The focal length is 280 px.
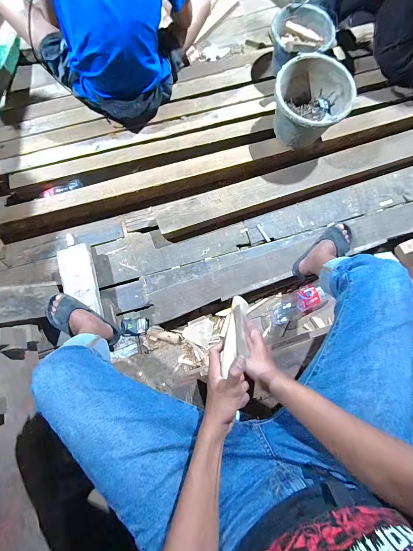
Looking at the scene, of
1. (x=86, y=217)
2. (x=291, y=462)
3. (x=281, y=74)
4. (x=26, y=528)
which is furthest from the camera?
(x=86, y=217)

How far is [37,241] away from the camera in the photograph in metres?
1.177

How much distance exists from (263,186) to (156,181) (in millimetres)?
436

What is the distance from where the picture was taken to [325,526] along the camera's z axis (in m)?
0.320

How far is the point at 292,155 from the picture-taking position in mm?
1165

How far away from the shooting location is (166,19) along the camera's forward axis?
1052 mm

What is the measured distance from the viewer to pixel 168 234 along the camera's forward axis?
1106mm

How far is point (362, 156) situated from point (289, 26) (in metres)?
0.591

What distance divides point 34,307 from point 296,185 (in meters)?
1.101

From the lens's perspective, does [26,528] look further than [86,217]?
No

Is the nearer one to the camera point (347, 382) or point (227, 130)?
point (347, 382)

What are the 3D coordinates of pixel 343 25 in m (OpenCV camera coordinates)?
(0.659, -1.202, 1.346)

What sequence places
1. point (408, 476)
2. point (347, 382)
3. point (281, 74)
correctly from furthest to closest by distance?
point (281, 74) > point (347, 382) > point (408, 476)

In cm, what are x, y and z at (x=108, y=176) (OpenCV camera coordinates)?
(-39.7, -40.4, 114.0)

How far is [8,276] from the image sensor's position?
109.5 cm

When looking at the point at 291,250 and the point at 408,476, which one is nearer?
the point at 408,476

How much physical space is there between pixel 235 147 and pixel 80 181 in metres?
0.647

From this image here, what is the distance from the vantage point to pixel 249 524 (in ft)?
1.279

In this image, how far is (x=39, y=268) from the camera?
111.2 centimetres

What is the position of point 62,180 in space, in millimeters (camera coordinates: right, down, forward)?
(-575, -382, 1122)

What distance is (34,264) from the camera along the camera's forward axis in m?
1.114

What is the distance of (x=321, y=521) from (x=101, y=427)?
32.3cm

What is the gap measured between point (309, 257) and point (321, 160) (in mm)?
498
